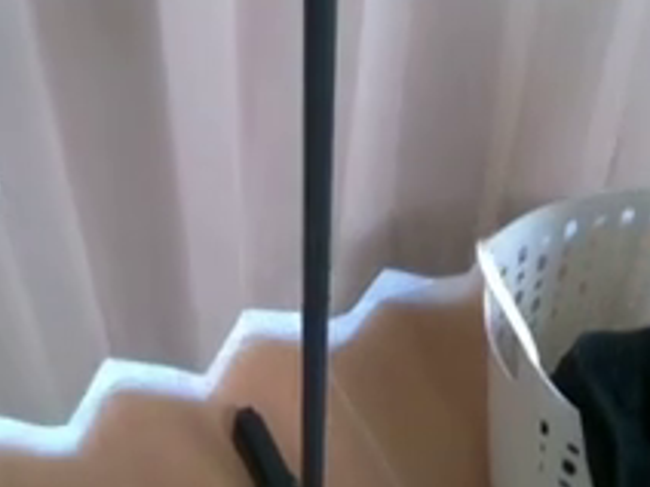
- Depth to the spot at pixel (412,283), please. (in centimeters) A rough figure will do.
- Seen from the camera, the spot at pixel (412,283) lies at a depth of 142 centimeters.
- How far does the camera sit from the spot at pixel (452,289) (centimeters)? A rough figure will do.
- The range from the camera to the spot at pixel (452,289) is 144 centimeters.
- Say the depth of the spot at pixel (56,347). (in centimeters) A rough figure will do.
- The spot at pixel (56,347) lies at roughly 114 centimeters from the camera.
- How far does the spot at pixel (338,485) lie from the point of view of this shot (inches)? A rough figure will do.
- The distance between the lens and the spot at pixel (338,485) is 48 inches.
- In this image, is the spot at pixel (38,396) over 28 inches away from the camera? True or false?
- True
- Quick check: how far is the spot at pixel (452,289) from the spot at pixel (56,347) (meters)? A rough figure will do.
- The direct distance between the spot at pixel (452,289) and the spot at pixel (56,347) works out to 0.57 meters.
